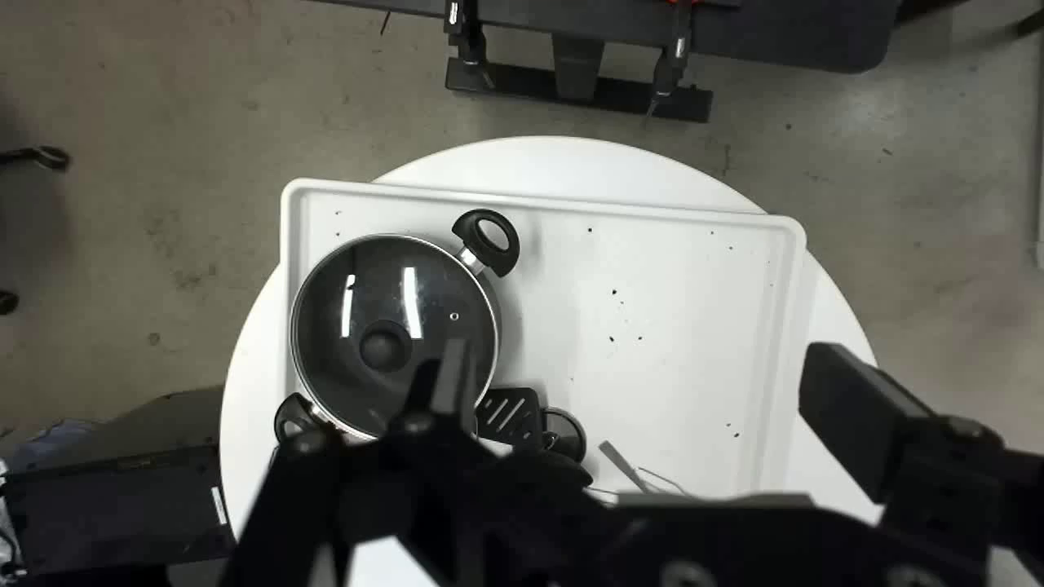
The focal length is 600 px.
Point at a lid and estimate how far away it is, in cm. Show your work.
Location: (389, 296)
Edges: (298, 368), (480, 286)
Span in the image = sqrt((480 - 298)**2 + (368 - 286)**2) = 200 px
True span ~ 23.7 cm
Distance from the camera = focal length * true span / span in the image = 600 * 23.7 / 200 = 71.1 cm
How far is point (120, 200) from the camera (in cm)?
165.8
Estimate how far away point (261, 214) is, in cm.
162.2
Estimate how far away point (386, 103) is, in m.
1.538
